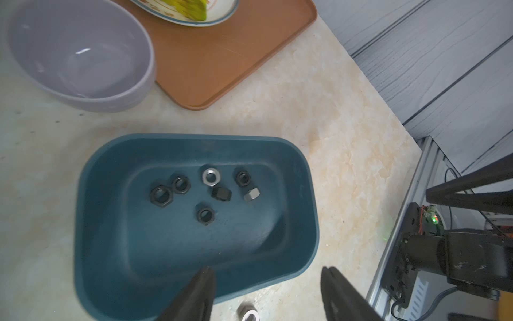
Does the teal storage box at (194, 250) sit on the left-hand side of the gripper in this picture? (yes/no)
yes
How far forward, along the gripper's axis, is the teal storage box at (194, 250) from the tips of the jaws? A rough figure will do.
10 cm
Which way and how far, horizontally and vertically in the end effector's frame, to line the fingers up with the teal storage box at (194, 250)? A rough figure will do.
left by 9 cm and down by 10 cm
